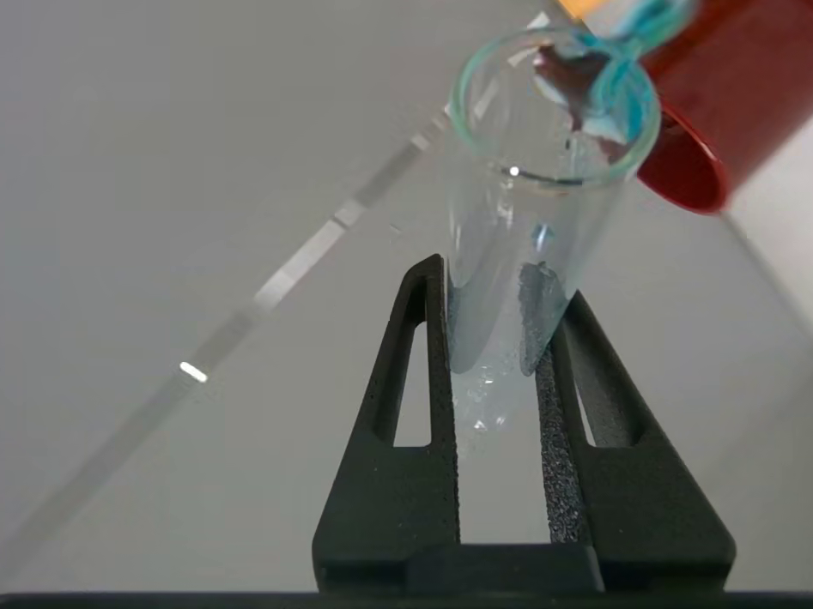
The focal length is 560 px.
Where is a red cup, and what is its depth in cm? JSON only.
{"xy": [748, 71], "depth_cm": 21.3}
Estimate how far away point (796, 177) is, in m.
0.34
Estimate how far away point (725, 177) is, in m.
0.22
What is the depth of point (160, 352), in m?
0.42
